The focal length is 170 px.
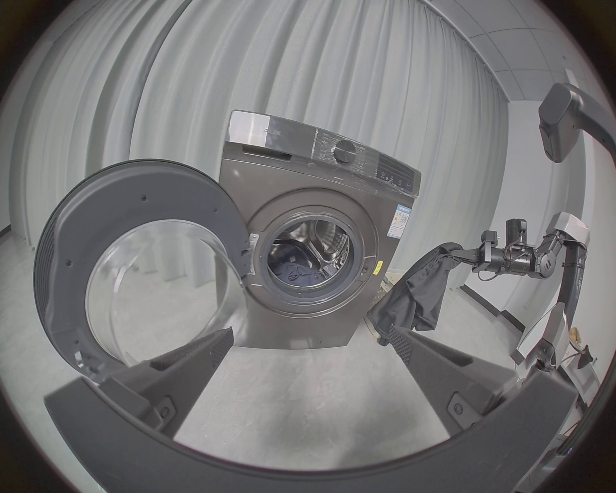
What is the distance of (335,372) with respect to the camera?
624 mm

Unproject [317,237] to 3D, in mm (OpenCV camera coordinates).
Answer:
(47, -39, 807)

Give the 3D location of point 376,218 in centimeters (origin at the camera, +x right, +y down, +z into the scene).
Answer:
(21.6, -8.5, 49.3)

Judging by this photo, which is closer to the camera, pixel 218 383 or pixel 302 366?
pixel 218 383

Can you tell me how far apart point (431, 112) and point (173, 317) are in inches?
76.86

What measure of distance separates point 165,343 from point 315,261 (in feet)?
2.649

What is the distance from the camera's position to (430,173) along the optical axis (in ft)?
3.163

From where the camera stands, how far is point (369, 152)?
40.9 centimetres

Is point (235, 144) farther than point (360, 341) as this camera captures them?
No

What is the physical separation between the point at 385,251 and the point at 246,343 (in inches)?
25.99

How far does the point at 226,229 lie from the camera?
322mm

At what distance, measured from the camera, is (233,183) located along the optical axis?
1.249 ft

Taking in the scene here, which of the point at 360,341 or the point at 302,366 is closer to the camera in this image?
the point at 302,366

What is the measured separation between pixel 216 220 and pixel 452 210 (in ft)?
5.479

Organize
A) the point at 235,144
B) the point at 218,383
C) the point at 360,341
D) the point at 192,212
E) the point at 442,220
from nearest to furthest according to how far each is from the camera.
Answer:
1. the point at 192,212
2. the point at 235,144
3. the point at 218,383
4. the point at 360,341
5. the point at 442,220

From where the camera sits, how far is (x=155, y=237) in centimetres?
18.3

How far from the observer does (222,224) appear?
30.6 cm

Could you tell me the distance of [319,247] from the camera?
837 millimetres

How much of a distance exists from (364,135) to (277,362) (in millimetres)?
1221

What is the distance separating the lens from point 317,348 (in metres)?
0.714

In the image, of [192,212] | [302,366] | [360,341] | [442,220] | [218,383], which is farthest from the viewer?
[442,220]

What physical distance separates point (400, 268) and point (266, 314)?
1180 mm

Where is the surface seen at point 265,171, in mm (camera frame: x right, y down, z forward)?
(-103, -182, 382)
